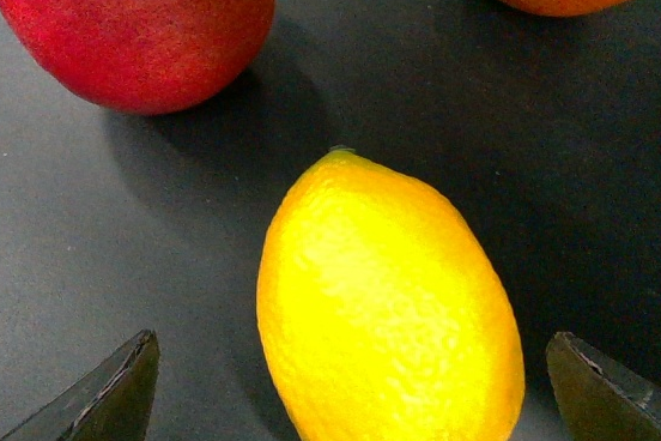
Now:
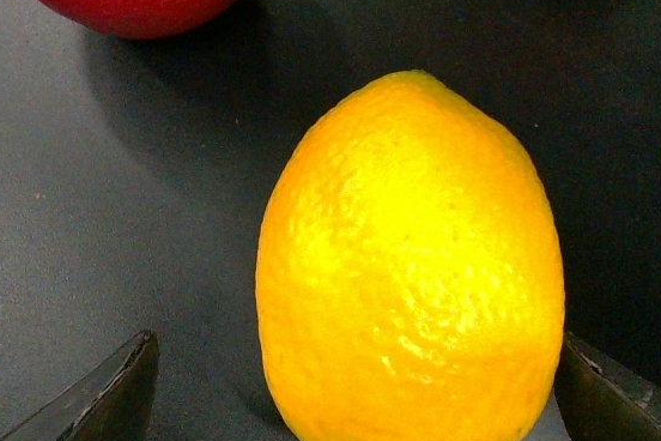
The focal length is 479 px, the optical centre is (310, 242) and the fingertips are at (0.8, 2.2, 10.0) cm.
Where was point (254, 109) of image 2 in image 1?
[251, 167]
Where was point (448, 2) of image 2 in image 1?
[417, 69]
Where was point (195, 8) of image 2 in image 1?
[198, 93]
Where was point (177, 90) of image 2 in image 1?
[185, 153]
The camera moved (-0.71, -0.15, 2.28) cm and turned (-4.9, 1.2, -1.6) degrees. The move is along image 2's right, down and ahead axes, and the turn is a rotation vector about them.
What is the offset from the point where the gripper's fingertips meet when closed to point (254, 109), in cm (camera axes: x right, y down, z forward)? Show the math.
Match in image 1: (251, 167)
Lens distortion: small
With the camera's turn undone = (251, 167) rotated by (4.9, -1.2, 1.6) degrees = (242, 122)
Shift in y = 122 - 109 = 13 px
Pixels from centre = 122 - 242 = -120 px
Depth = (focal length · move down - pixels from centre · move ahead) / shift = (479 · (-0.15) - (-120) · 2.28) / 13 = (-71.85 - (-273.6)) / 13 = 201.75 / 13 = 15.5 cm
Right of the camera = (x - centre x) · depth / focal length = (254 - 310) · 15.5 / 479 = -1.8 cm
Down from the camera = (y - centre y) · depth / focal length = (109 - 242) · 15.5 / 479 = -4.3 cm
From the fingertips = (right, down, depth) - fingertips = (-1.8, -4.3, 15.5) - (0.8, 2.2, 10.0) = (-2.6, -6.5, 5.5) cm
Between the fingers? no
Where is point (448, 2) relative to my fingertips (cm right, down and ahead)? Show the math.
Match in image 1: (417, 69)
Lens distortion: small
With the camera's turn undone = (417, 69) rotated by (4.9, -1.2, 1.6) degrees = (416, 25)
Shift in x = 416 - 448 = -32 px
Pixels from centre = 416 - 310 = 106 px
Depth = (focal length · move right - pixels from centre · move ahead) / shift = (479 · (-0.71) - 106 · 2.28) / (-32) = (-340.09 - 241.68) / (-32) = -581.77 / (-32) = 18.2 cm
Right of the camera = (x - centre x) · depth / focal length = (448 - 310) · 18.2 / 479 = 5.2 cm
Down from the camera = (y - centre y) · depth / focal length = (2 - 242) · 18.2 / 479 = -9.1 cm
From the fingertips = (right, down, depth) - fingertips = (5.2, -9.1, 18.2) - (0.8, 2.2, 10.0) = (4.4, -11.3, 8.2) cm
Between the fingers? no
